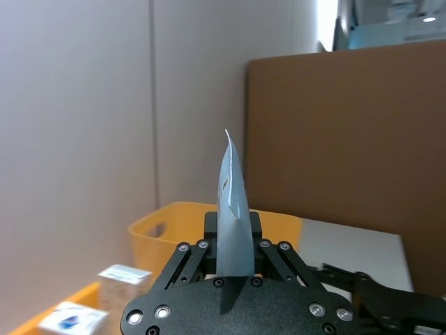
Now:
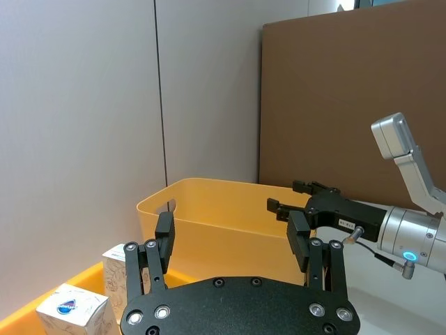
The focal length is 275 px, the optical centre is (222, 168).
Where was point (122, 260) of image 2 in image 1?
[119, 279]
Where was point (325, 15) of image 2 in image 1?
[304, 55]
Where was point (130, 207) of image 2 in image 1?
[122, 230]
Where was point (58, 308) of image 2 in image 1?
[60, 324]
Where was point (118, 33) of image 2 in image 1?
[118, 70]
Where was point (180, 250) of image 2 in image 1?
hidden
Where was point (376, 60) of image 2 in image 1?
[349, 96]
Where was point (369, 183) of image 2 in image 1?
[347, 208]
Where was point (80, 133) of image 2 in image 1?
[80, 160]
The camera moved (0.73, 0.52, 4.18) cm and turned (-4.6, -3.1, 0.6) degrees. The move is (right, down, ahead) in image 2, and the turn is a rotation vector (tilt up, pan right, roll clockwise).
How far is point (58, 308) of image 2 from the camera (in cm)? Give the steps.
Same point in image 1: (60, 324)
Lens distortion: small
Without the rotation = (60, 324) rotated by (4.6, 3.1, -0.6) degrees = (87, 294)
Shift in x = 87 - 58 = 29 px
Pixels from centre = 87 - 222 = -135 px
Depth = (focal length · move right - pixels from centre · move ahead) / shift = (275 · 0.73 - (-135) · 4.18) / 29 = (200.75 - (-564.3)) / 29 = 765.05 / 29 = 26.4 cm
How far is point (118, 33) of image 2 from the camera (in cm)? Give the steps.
Same point in image 1: (118, 70)
Lens distortion: small
Without the rotation = (118, 70) rotated by (4.6, 3.1, -0.6) degrees = (131, 48)
Shift in y = 48 - 33 = 15 px
Pixels from centre = 48 - 168 = -120 px
Depth = (focal length · move down - pixels from centre · move ahead) / shift = (275 · 0.52 - (-120) · 4.18) / 15 = (143 - (-501.6)) / 15 = 644.6 / 15 = 43.0 cm
